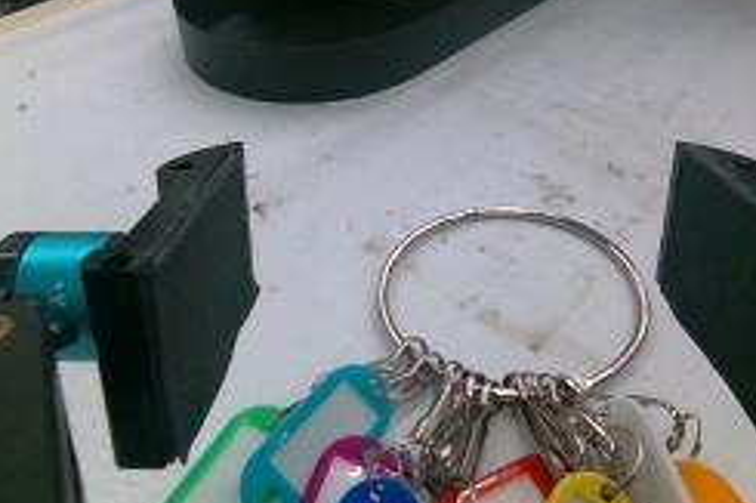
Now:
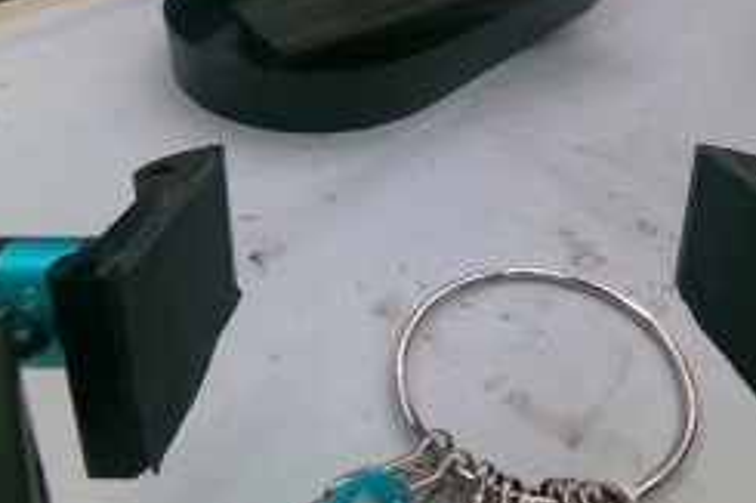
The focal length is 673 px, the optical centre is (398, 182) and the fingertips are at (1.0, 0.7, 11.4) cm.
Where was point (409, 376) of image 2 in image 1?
[391, 299]
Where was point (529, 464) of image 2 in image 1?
[494, 364]
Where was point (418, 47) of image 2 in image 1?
[407, 20]
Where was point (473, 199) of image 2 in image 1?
[456, 152]
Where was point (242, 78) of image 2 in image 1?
[246, 58]
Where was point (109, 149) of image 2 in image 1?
[129, 124]
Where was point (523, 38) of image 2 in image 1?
[507, 12]
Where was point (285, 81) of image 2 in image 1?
[285, 59]
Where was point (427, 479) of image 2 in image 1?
[402, 376]
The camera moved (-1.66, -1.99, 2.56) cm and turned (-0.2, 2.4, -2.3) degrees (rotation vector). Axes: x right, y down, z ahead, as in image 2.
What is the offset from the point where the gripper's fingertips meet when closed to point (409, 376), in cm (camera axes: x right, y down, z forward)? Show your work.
In image 1: (391, 299)
Lens distortion: small
Without the rotation = (391, 299) rotated by (0.2, -2.4, 2.3) degrees = (358, 296)
Shift in y = 296 - 376 = -80 px
Pixels from centre = 296 - 182 = 114 px
Depth = (focal length * move down - pixels from centre * move ahead) / shift = (673 * (-1.99) - 114 * 2.56) / (-80) = (-1339.27 - 291.84) / (-80) = -1631.11 / (-80) = 20.4 cm
Right of the camera = (x - centre x) * depth / focal length = (409 - 398) * 20.4 / 673 = 0.3 cm
Down from the camera = (y - centre y) * depth / focal length = (376 - 182) * 20.4 / 673 = 5.9 cm
From the fingertips = (right, down, depth) - fingertips = (0.3, 5.9, 20.4) - (1.0, 0.7, 11.4) = (-0.7, 5.2, 9.0) cm
Is that point where the fingertips would close? no
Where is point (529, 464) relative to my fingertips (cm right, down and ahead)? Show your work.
In image 1: (494, 364)
Lens distortion: small
Without the rotation = (494, 364) rotated by (0.2, -2.4, 2.3) degrees = (458, 364)
Shift in y = 364 - 464 = -100 px
Pixels from centre = 364 - 182 = 182 px
Depth = (focal length * move down - pixels from centre * move ahead) / shift = (673 * (-1.99) - 182 * 2.56) / (-100) = (-1339.27 - 465.92) / (-100) = -1805.19 / (-100) = 18.1 cm
Right of the camera = (x - centre x) * depth / focal length = (529 - 398) * 18.1 / 673 = 3.5 cm
Down from the camera = (y - centre y) * depth / focal length = (464 - 182) * 18.1 / 673 = 7.6 cm
From the fingertips = (right, down, depth) - fingertips = (3.5, 7.6, 18.1) - (1.0, 0.7, 11.4) = (2.5, 6.9, 6.7) cm
Is that point where the fingertips would close? no
